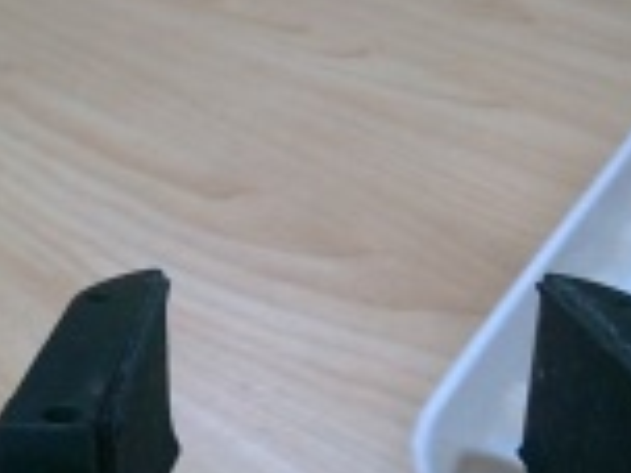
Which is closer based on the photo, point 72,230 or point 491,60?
point 72,230

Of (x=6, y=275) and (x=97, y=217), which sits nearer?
(x=6, y=275)

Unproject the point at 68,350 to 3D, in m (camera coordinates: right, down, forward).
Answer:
(-0.024, 0.011, 0.084)

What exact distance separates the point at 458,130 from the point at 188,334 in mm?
137

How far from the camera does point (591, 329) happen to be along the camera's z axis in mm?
91

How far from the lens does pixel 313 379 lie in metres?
0.27

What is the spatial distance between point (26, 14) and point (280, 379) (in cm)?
23.9

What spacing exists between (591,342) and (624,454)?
0.01 metres

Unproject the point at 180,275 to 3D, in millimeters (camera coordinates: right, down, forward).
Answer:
(-45, 13, 299)

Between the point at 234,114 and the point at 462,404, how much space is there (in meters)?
0.19

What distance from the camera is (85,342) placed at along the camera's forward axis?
8.6cm

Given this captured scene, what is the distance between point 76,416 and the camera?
0.241 feet

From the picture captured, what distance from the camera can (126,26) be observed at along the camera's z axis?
15.96 inches

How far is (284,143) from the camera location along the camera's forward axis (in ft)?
1.14

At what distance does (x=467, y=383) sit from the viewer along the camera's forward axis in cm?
20.7

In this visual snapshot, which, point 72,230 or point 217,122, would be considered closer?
point 72,230

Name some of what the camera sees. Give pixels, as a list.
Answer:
- tray [487,396]

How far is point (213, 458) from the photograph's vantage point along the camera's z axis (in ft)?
0.82
